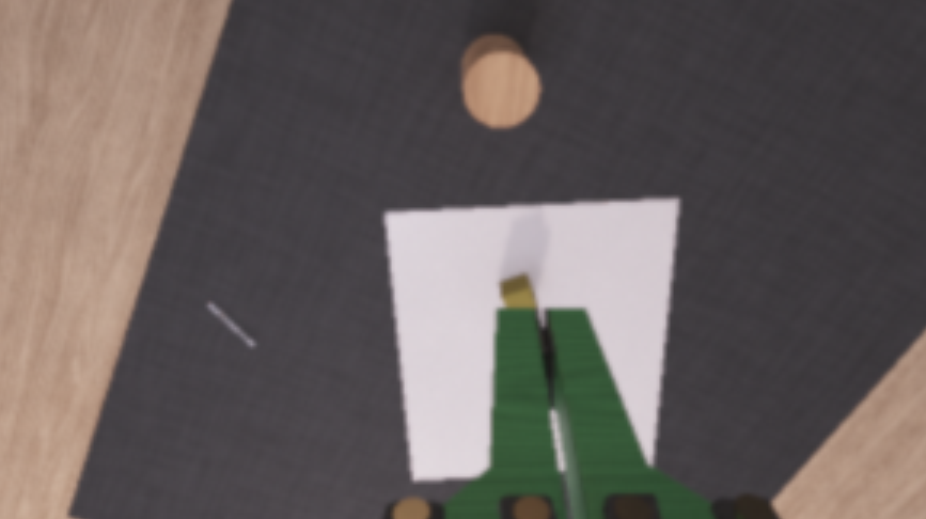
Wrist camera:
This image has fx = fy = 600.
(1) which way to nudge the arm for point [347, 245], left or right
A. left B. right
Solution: A
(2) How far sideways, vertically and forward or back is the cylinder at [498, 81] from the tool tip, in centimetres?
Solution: Left by 0.1 centimetres, up by 0.7 centimetres and forward by 25.2 centimetres.
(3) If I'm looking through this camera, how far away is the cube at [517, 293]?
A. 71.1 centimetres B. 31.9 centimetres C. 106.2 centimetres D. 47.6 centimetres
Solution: D
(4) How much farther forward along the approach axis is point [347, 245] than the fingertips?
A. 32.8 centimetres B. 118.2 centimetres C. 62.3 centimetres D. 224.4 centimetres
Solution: A
